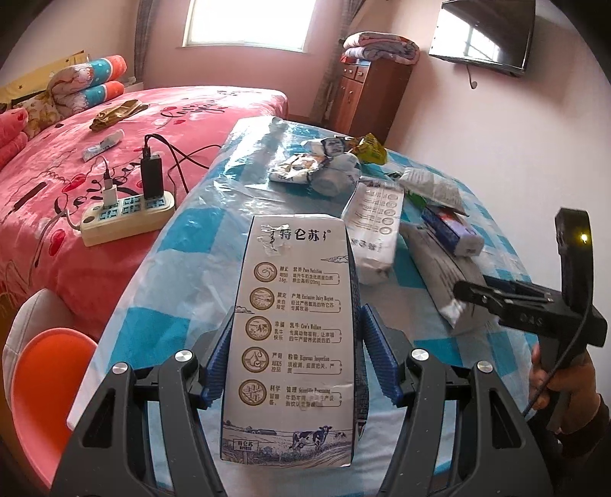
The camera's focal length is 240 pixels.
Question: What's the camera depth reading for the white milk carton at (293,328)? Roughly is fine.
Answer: 91 millimetres

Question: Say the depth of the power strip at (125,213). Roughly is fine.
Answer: 276 millimetres

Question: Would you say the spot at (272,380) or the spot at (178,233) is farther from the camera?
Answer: the spot at (178,233)

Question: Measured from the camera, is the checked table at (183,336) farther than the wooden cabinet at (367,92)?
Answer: no

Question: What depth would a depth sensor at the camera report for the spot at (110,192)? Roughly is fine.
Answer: 283 millimetres

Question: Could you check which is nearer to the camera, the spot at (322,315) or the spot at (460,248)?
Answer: the spot at (322,315)

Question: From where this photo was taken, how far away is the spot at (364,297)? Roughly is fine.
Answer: 187 millimetres

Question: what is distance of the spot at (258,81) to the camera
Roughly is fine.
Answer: 2096 millimetres

